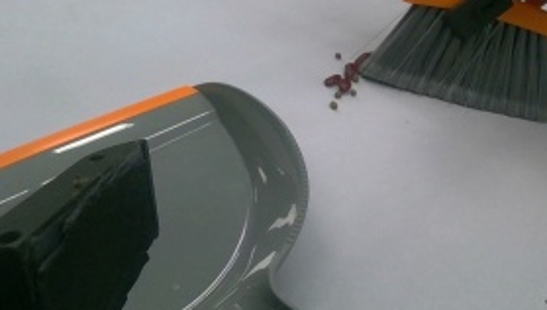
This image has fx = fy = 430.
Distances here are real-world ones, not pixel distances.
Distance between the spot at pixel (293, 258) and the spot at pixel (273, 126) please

3 inches

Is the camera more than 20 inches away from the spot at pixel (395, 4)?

nope

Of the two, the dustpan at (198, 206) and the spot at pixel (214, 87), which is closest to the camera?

the dustpan at (198, 206)

